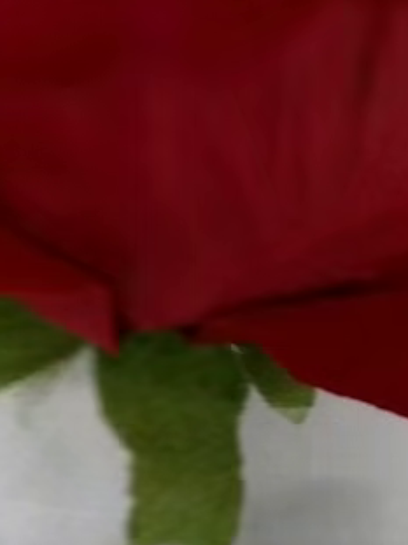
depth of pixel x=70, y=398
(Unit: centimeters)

12.0

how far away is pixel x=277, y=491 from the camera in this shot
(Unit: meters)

0.130

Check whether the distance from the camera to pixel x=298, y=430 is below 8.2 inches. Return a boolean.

True

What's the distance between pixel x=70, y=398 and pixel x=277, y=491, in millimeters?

42

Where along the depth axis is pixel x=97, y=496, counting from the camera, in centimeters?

12.7

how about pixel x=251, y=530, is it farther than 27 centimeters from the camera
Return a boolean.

False

